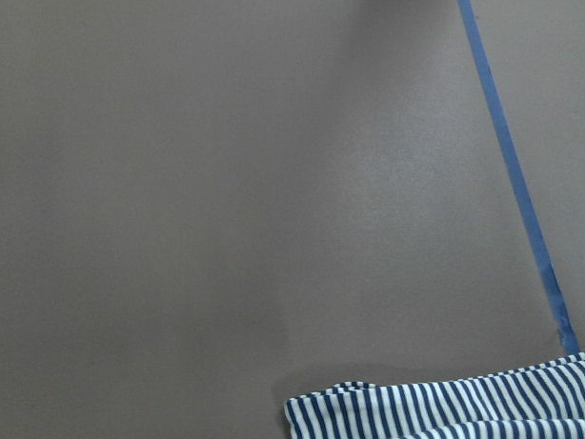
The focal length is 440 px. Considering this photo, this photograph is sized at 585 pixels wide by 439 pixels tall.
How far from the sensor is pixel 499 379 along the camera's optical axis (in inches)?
9.49

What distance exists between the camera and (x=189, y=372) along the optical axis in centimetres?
23.4

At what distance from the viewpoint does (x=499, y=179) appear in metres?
0.289

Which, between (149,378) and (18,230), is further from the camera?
(18,230)

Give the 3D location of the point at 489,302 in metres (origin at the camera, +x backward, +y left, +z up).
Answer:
(-0.260, -0.116, -0.049)

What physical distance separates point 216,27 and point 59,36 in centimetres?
10.5

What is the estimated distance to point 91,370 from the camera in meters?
0.230

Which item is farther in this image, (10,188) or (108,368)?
(10,188)

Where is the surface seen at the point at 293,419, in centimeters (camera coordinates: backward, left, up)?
(-22.5, -0.1, -10.2)

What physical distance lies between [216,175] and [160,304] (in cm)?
8.3

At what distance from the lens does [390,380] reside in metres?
0.241

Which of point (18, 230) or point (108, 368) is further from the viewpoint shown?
point (18, 230)

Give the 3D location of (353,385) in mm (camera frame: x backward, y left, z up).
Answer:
(-239, -33, -89)

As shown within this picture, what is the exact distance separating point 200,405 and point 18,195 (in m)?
0.159

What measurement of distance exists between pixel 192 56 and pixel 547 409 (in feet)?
0.988

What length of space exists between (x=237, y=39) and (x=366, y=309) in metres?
0.202

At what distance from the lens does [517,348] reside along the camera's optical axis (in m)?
0.252

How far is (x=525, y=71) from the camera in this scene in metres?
0.321

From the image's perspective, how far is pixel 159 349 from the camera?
9.30 inches

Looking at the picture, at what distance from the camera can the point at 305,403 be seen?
225 millimetres

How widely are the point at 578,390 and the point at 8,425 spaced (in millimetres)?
296
